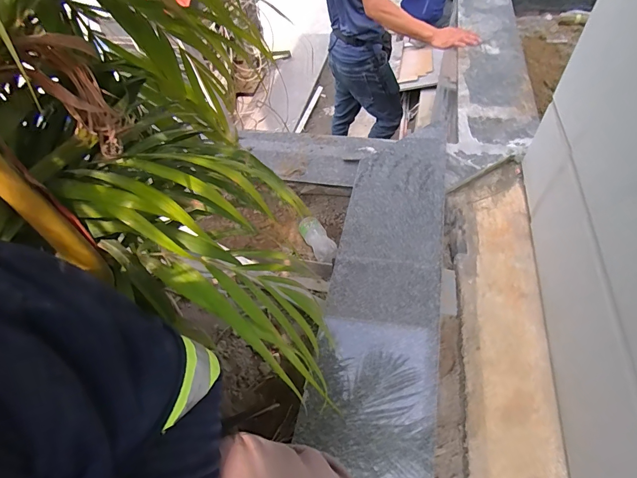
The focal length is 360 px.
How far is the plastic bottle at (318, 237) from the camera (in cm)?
92.1
